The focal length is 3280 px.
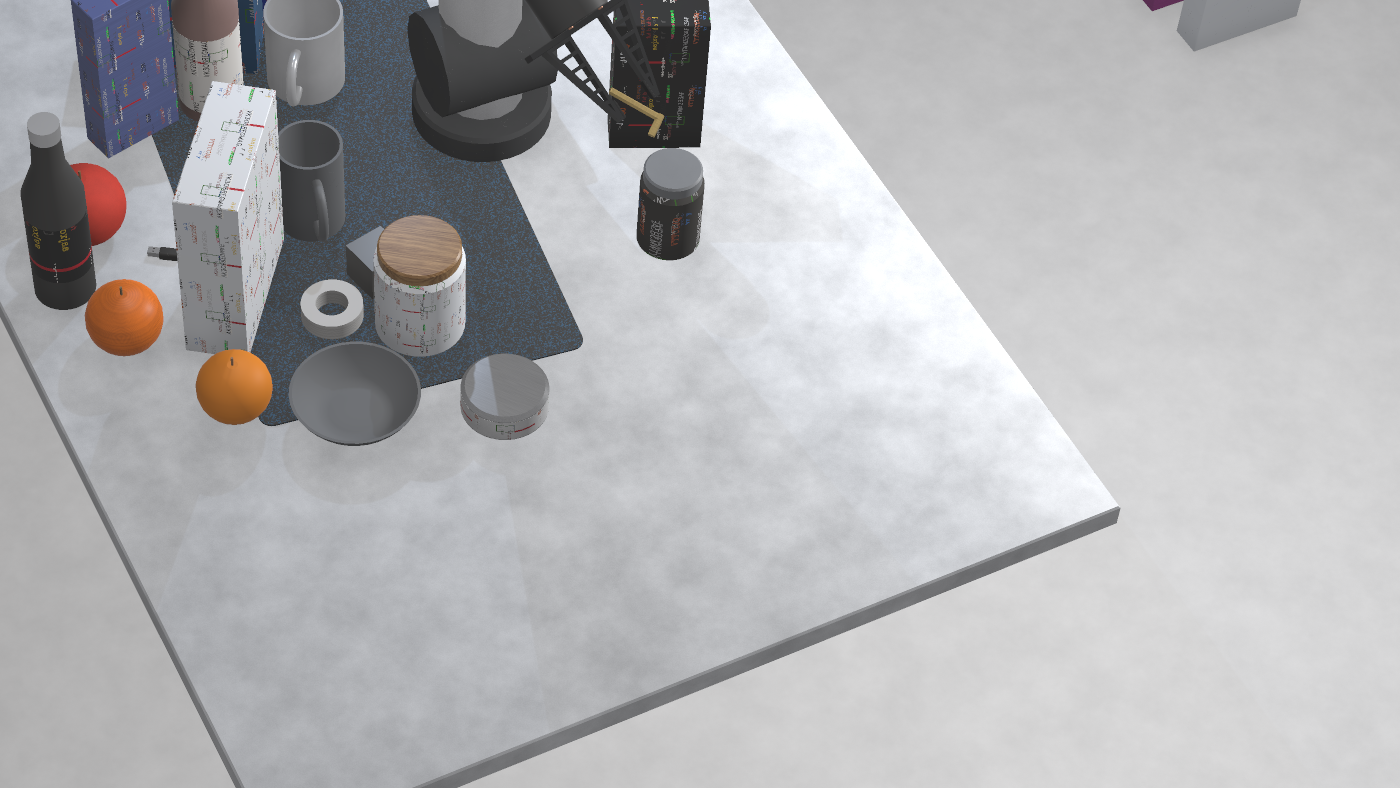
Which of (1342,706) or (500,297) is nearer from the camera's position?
(500,297)

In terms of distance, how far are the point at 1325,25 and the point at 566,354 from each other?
2.038m

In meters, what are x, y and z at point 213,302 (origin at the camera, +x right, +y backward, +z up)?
(-0.462, -3.115, 0.087)

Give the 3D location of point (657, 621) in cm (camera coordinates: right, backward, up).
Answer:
(-3.9, -301.1, -20.9)

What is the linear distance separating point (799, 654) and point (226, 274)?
1.246 meters

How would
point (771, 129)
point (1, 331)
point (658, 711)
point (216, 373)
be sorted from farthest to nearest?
1. point (1, 331)
2. point (658, 711)
3. point (771, 129)
4. point (216, 373)

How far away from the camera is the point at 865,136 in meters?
4.670

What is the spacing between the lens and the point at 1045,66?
15.686 feet

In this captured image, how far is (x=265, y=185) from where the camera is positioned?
313.0cm

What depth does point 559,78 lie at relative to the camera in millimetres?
3442

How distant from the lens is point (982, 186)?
15.166 feet

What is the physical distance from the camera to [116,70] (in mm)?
3249

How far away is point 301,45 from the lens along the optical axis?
3325mm

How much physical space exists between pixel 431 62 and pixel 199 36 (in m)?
0.232

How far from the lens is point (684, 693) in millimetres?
2988

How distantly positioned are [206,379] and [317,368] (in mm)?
116

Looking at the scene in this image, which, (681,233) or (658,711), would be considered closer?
(681,233)
